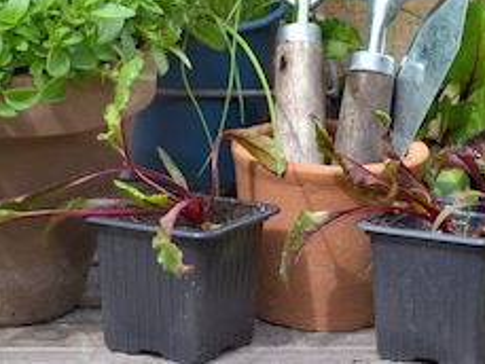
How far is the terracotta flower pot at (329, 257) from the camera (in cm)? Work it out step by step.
Edge pixels: (233, 139), (371, 326)
True size ≈ 12.9 cm
Apparent size = √((371 - 233)² + (326 - 139)²) = 232 px
Focal length ≈ 4490 px
Distance from the camera = focal length · true size / apparent size = 4490 · 12.9 / 232 = 249.7 cm
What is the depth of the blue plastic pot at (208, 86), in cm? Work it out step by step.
Edge pixels: (283, 3), (188, 186)
True size ≈ 11.9 cm
Apparent size = √((283 - 188)² + (186 - 3)²) = 206 px
Distance from the camera = focal length · true size / apparent size = 4490 · 11.9 / 206 = 259.4 cm
